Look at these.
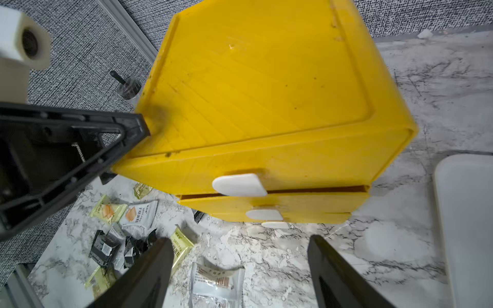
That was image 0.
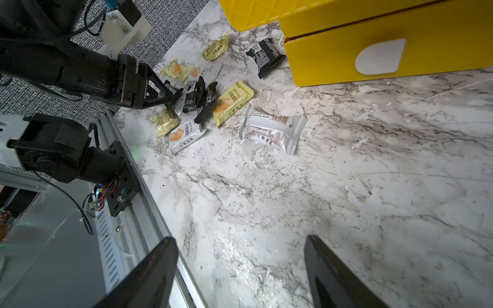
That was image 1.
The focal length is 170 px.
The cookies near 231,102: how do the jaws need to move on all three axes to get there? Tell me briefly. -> 0.016 metres left, 0.022 metres up and 0.240 metres forward, gripper frame.
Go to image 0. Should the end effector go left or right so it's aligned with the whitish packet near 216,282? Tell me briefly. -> Left, judging by the image.
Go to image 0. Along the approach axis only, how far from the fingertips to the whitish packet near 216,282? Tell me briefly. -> Estimated 0.085 metres.
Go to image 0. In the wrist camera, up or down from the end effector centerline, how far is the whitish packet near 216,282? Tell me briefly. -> A correction of 0.195 metres down.
